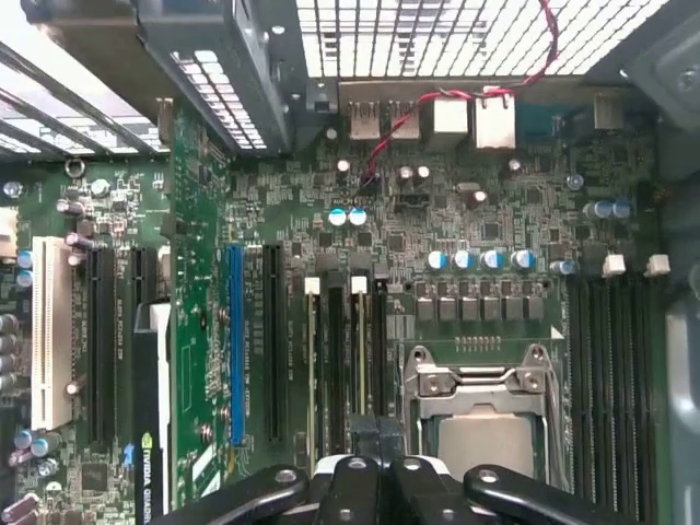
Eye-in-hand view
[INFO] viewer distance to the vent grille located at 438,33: 5.6 inches
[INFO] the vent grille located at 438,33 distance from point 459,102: 1.8 inches
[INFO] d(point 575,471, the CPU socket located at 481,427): 2.1 inches
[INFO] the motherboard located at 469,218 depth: 8.2 inches
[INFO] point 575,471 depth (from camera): 8.0 inches
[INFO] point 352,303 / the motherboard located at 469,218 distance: 2.8 inches
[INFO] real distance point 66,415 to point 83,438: 0.6 inches
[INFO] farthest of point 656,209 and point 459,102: point 656,209
